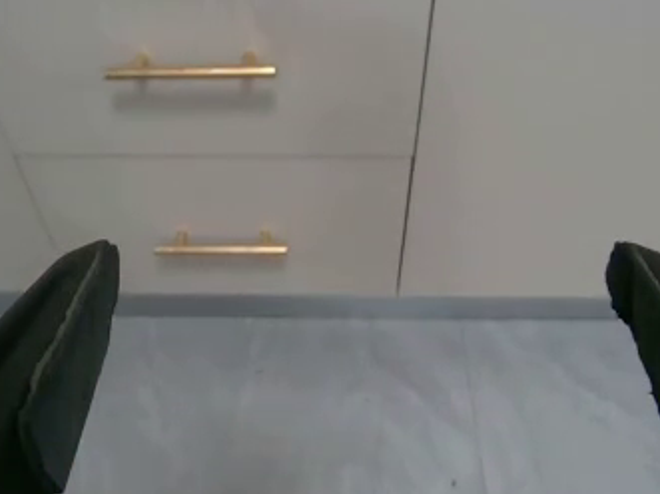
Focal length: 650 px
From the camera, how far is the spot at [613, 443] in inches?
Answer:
31.0 in
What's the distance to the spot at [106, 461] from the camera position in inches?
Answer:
30.5 in
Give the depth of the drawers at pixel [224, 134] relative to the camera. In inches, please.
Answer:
28.5 in
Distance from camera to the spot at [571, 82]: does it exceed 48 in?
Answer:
no
